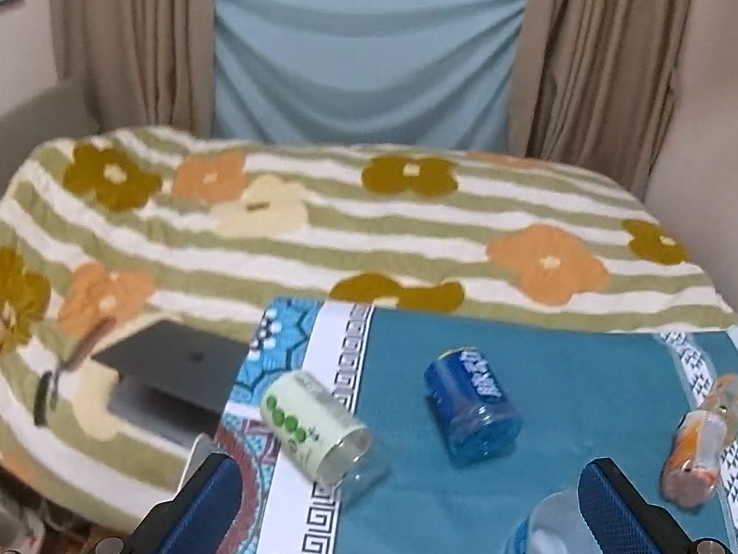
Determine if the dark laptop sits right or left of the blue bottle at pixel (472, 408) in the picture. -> left
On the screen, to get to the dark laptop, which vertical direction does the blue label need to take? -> up
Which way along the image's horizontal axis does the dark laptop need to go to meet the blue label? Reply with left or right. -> right
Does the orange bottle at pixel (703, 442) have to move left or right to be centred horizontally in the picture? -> left
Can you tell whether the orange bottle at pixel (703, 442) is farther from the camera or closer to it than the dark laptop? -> closer
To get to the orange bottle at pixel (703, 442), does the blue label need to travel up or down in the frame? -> up
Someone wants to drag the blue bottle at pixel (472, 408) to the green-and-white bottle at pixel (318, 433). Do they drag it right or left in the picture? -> left
